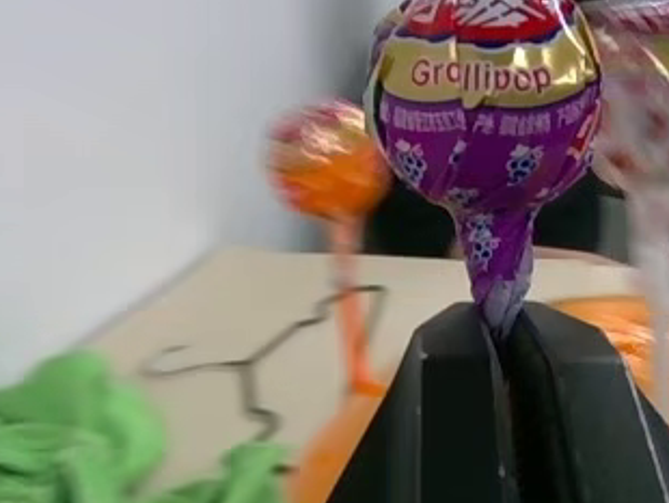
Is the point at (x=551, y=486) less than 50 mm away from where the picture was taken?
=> No.
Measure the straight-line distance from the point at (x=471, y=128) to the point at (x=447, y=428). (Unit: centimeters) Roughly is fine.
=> About 4 cm.
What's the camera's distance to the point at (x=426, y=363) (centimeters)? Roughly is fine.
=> I'd say 8 cm.
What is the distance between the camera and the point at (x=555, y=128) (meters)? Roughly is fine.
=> That's 0.10 m.
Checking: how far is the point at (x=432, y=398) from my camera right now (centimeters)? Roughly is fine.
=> Estimated at 7 cm.
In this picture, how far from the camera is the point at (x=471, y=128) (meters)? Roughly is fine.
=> About 0.10 m from the camera.
